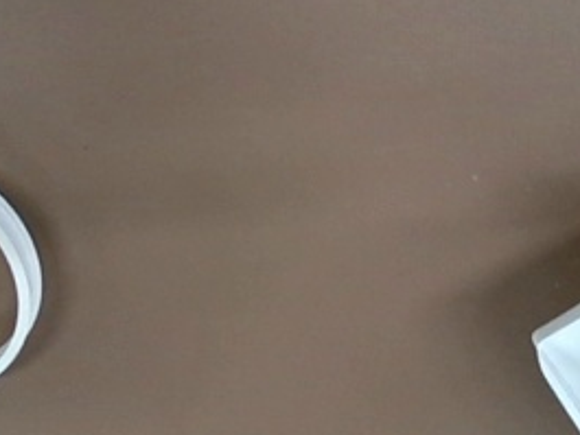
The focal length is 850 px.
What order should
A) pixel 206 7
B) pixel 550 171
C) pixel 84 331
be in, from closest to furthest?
pixel 206 7 → pixel 550 171 → pixel 84 331

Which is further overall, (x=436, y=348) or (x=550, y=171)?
(x=436, y=348)

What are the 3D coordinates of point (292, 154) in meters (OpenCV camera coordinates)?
(0.001, -0.035, 0.473)

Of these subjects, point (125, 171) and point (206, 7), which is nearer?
point (206, 7)

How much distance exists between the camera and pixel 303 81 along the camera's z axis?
455 mm

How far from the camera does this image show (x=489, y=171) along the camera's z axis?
47.6 cm

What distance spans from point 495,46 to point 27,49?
24.8 centimetres

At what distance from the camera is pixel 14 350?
507 millimetres

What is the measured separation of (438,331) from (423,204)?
8.6 centimetres

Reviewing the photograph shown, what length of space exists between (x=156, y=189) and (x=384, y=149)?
13.0 cm

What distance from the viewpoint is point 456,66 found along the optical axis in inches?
17.76

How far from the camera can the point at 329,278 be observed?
0.507 m

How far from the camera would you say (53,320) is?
520 mm

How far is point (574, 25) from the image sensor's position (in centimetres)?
44.1

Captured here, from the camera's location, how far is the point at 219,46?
0.447 m

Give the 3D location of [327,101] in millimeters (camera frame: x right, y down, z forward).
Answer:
(20, -63, 460)

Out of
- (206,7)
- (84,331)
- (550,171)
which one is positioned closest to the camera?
(206,7)

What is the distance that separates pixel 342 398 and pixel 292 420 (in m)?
0.037

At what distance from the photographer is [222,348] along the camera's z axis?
0.528m

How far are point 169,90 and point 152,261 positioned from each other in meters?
0.106

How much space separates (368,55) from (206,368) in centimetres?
22.1

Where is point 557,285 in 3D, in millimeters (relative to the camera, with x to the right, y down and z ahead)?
(156, 40, 508)

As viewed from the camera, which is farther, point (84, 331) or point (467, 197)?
point (84, 331)
